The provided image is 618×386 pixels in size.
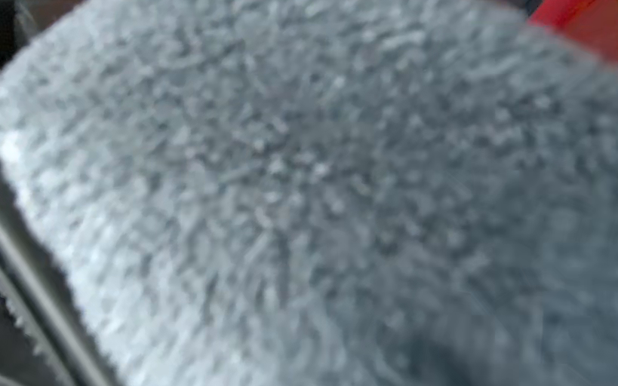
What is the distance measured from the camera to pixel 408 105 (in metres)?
0.053

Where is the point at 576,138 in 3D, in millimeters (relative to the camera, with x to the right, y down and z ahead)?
(25, -5, 55)

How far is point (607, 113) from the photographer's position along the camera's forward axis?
60 millimetres

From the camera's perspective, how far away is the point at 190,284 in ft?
0.156

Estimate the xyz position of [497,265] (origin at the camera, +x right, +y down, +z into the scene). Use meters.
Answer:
(0.017, 0.006, 0.052)

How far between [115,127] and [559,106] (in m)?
0.044

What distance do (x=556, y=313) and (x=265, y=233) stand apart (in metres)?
0.029

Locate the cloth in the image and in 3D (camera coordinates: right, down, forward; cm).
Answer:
[368, 231], at (0.5, 0.3, 5.0)

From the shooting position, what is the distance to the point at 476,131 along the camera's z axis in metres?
0.053

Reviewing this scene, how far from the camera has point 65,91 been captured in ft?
0.168

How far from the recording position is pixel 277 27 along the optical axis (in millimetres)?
53

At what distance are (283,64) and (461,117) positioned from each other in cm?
1.8

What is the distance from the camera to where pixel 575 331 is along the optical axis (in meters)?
0.055

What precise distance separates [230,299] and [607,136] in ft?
0.129

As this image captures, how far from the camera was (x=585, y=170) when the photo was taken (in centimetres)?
5.5
